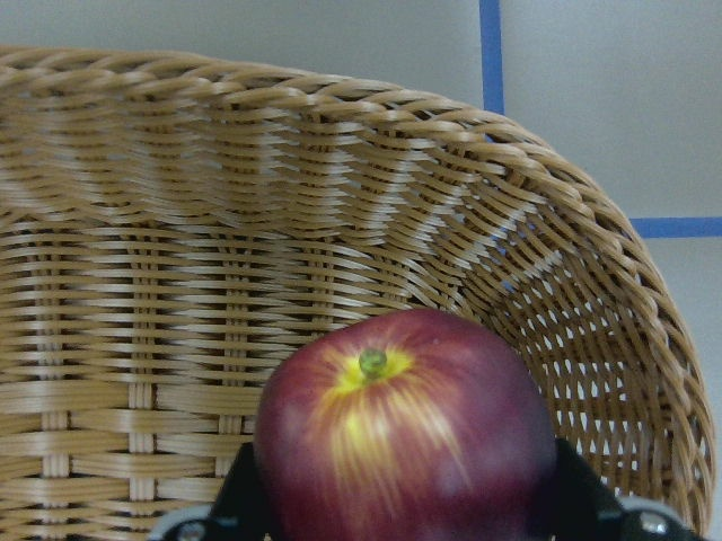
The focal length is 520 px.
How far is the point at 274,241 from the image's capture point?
0.204 meters

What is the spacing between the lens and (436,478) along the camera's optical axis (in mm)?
116

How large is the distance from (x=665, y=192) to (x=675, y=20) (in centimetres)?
8.6

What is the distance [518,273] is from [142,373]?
145mm

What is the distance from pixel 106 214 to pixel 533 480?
16.4 cm

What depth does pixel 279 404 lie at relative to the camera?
0.135 metres

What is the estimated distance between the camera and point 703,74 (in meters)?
0.259

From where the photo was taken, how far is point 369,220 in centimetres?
19.9

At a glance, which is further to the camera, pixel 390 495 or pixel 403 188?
pixel 403 188

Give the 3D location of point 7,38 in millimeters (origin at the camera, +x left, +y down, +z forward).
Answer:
(138, -91, 202)

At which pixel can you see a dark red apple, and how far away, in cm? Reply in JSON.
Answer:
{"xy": [406, 445], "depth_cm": 11.9}

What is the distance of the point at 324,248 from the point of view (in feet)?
0.680

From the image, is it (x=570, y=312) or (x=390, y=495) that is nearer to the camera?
(x=390, y=495)

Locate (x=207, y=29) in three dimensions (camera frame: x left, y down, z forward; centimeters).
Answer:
(6.4, -10.1, 21.6)

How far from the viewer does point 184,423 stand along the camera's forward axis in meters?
0.193

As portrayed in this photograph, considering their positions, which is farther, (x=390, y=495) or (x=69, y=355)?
(x=69, y=355)

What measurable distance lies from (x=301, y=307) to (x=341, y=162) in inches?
2.37

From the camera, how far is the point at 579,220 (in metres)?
0.171
